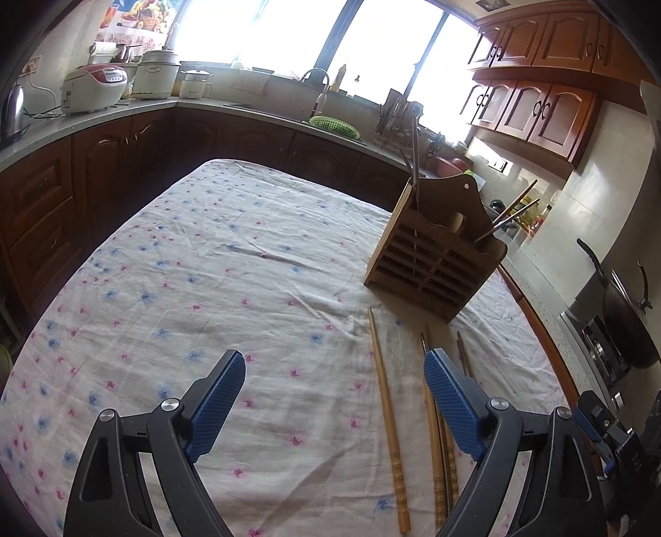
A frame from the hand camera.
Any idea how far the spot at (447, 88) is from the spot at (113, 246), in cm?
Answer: Roughly 269.6 cm
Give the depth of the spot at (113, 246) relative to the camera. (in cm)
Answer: Roughly 23.6 cm
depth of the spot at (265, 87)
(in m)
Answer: Roughly 1.551 m
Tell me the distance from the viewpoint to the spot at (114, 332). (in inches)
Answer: Roughly 6.7 in
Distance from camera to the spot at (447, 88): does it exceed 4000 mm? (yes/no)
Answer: No
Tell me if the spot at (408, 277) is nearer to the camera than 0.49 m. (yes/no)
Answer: Yes
